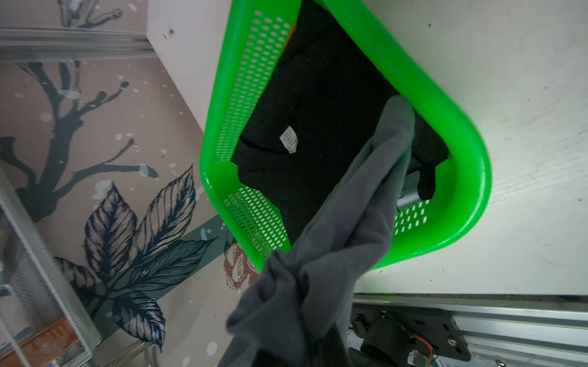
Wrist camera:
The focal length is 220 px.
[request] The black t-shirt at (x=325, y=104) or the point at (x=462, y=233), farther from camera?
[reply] The black t-shirt at (x=325, y=104) is further away.
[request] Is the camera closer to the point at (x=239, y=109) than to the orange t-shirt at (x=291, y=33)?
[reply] No.
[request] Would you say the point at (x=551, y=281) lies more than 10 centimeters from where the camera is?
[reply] Yes.
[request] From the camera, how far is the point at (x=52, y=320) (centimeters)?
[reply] I'd say 30.3 centimeters.
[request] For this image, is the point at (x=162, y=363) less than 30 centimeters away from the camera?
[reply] No.
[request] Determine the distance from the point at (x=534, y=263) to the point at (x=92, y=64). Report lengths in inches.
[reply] They're about 31.1 inches apart.
